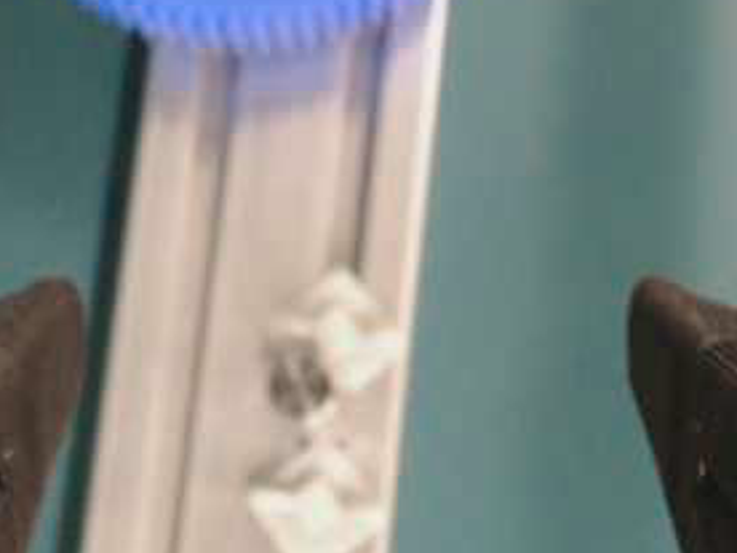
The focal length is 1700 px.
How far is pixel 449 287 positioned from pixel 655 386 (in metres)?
0.221

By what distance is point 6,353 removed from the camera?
13.8 centimetres

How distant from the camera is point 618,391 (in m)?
0.371

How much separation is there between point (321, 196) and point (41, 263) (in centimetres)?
6.4

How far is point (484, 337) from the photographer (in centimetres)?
37.3

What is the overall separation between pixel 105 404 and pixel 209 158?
5.8 centimetres

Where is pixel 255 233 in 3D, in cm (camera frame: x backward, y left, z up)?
(-37.3, 2.5, 0.9)

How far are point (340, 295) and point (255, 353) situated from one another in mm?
22

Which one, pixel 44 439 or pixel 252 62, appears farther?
pixel 252 62

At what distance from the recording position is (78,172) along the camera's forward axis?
0.385m

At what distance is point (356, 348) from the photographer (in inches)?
14.25

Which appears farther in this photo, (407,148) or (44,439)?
(407,148)

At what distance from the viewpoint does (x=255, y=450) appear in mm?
364

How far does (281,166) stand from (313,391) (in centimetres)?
5.1

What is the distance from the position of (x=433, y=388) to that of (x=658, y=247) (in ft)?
0.195

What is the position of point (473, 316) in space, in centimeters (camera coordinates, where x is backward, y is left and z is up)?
(-37.4, -2.3, -0.9)

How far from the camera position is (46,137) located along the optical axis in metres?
0.386

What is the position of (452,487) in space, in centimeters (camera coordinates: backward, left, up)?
(-36.6, -1.8, -4.5)

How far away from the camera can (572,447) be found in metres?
0.368

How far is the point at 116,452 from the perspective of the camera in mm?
367

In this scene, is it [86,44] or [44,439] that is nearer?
[44,439]
